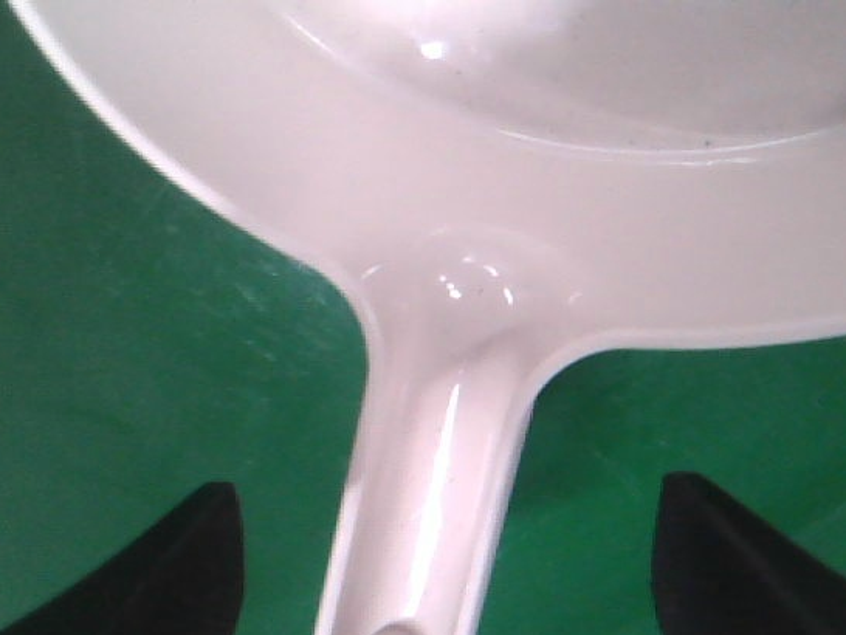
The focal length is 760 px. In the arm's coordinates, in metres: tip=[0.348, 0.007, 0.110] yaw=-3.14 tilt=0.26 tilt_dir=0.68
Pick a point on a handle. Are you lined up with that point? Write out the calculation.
Handle: at (426, 511)
Where the gripper would land: (469, 459)
Error right in the image ≈ -0.007 m
Error up in the image ≈ -0.013 m
Image right, in the arm's axes = (cos(yaw), sin(yaw)) = (cos(-3.14), sin(-3.14)) = (-1.000, -0.002)
Image up, in the arm's axes = (-sin(yaw), cos(yaw)) = (0.002, -1.000)
Move = error right × image right + error up × image up = -0.007 × (-1.000, -0.002) + (-0.013) × (0.002, -1.000) = (0.007, 0.013) m
New position = tip + move = (0.348, 0.007) + (0.007, 0.013) = (0.355, 0.020) m
Distance to move = √(0.007² + 0.013²) = 0.015 m
Lined up (within 0.02 m)? 0.015 < 0.02, so yes
